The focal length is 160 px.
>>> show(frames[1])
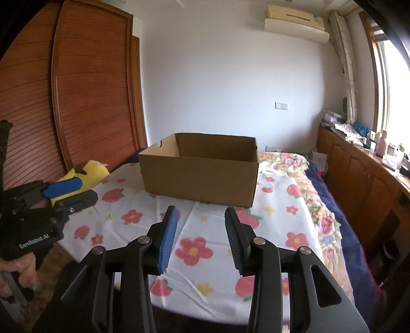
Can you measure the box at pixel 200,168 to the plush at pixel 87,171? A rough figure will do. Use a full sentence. Measured point to point, the box at pixel 200,168 and the plush at pixel 87,171 are 630 mm apart.
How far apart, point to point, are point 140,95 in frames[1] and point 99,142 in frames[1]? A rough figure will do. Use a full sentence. The estimated distance from point 99,142 in frames[1] to point 140,95 in frames[1] is 1427 mm.
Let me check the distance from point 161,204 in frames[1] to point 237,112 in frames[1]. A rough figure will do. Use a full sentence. As the crow flies, point 161,204 in frames[1] to point 237,112 in frames[1] is 1796 mm.
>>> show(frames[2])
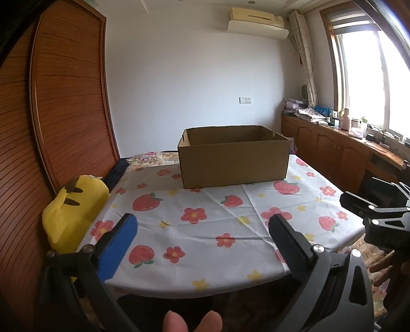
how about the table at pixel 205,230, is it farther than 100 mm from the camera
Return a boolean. True
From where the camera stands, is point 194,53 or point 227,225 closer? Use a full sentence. Of the two, point 194,53 and point 227,225, the one nearest the camera is point 227,225.
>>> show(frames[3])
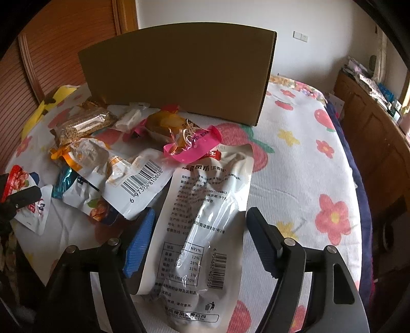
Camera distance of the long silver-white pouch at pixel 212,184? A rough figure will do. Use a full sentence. The camera is separated from the long silver-white pouch at pixel 212,184 by 126 mm.
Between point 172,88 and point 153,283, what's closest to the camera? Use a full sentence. Measured from the camera, the closer of point 172,88 and point 153,283 is point 153,283.
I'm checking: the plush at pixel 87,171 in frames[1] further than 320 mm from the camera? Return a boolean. True
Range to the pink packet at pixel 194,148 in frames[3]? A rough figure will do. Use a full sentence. The estimated depth of the pink packet at pixel 194,148 in frames[3] from the camera is 148 mm.
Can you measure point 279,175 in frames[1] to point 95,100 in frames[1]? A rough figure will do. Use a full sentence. The distance from point 279,175 in frames[1] to point 95,100 in frames[1] is 1342 mm.
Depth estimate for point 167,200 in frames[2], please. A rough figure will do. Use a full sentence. Seen from the camera, point 167,200 in frames[2] lies at a depth of 383 mm.
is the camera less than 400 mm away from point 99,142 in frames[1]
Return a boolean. False
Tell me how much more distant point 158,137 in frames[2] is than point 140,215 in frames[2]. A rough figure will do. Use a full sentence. Compared with point 140,215 in frames[2], point 158,137 in frames[2] is farther from the lens by 1752 mm.
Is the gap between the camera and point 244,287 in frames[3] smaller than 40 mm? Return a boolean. False
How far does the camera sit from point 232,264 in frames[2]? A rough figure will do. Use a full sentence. Relative to the camera, point 232,264 in frames[2] sits at a depth of 209 mm.
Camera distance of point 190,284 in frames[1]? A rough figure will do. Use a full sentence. Seen from the camera, point 190,284 in frames[1] lies at a depth of 197 mm.
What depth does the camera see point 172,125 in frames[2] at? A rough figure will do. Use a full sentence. Measured from the camera, point 172,125 in frames[2] is 2031 mm away.
